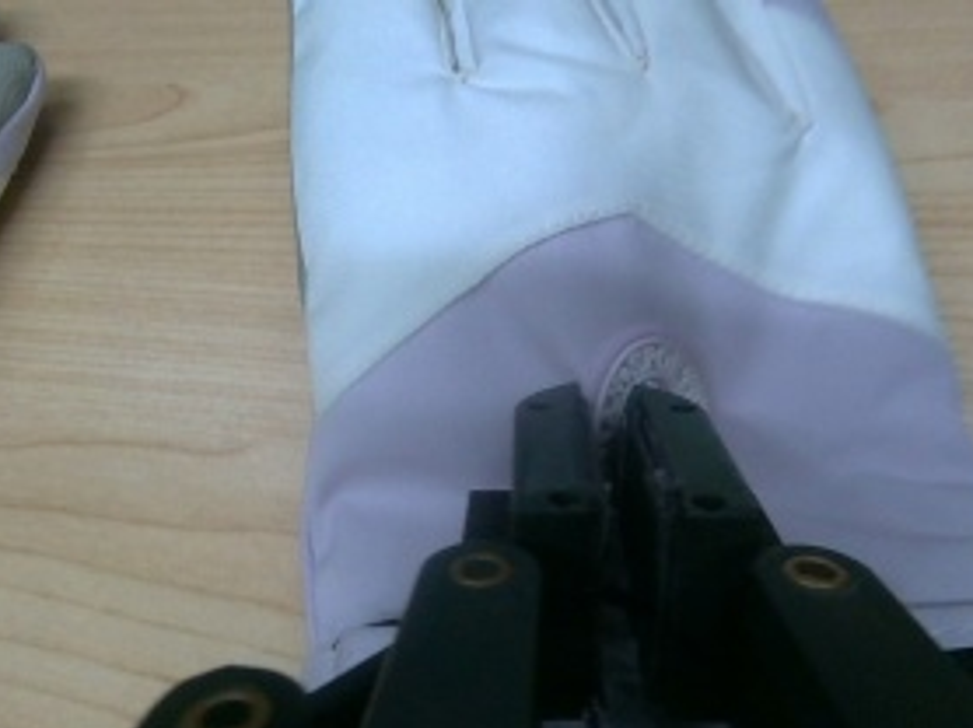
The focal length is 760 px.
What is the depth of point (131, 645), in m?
0.133
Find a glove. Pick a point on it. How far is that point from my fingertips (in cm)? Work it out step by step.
Where the fingertips would meet: pixel (587, 463), depth: about 11.2 cm
Glove: pixel (603, 215), depth: about 9.5 cm
Ahead = object depth - fingertip depth = 9.5 - 11.2 = -1.7 cm
Right of the fingertips: about 0.1 cm
Down from the fingertips: about -3.2 cm
Straight-line distance = sqrt(ahead^2 + right^2 + down^2) = sqrt((-1.7)^2 + 0.1^2 + (-3.2)^2) = 3.6 cm
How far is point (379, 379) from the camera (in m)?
0.099
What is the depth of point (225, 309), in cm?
16.3
